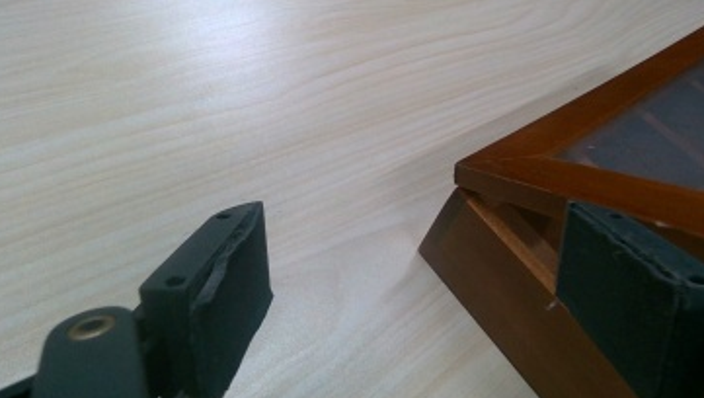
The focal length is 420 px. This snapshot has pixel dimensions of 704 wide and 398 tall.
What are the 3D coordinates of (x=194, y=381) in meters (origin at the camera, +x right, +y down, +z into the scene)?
(-0.024, 0.028, 0.066)

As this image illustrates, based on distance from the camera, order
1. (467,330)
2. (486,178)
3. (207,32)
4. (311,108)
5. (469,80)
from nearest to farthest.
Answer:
(486,178)
(467,330)
(311,108)
(207,32)
(469,80)

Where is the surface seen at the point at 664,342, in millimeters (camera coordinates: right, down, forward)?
(49, 22, 63)

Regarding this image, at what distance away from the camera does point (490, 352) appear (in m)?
0.181

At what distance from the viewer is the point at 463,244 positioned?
17.3 centimetres

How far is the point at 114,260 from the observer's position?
0.177m

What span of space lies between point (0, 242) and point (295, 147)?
13.1cm

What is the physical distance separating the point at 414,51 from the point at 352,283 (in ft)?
0.605

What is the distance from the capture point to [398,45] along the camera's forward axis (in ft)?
0.978

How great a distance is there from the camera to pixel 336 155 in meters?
0.230

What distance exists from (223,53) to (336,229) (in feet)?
0.451

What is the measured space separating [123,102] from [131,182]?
0.054 m

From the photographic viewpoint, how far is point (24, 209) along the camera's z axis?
0.183 m

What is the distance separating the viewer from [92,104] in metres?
0.221

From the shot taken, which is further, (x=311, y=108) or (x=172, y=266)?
(x=311, y=108)

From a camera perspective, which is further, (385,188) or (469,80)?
(469,80)

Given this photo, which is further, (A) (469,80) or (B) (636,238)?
(A) (469,80)

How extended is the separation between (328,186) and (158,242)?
3.24 inches

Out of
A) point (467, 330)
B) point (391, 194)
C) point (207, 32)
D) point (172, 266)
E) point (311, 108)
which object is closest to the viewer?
point (172, 266)

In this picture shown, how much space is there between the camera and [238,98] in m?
0.241

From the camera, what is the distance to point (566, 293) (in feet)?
0.299

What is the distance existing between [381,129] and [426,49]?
94 millimetres

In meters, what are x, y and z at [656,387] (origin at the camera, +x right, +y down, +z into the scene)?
(0.049, 0.030, 0.065)
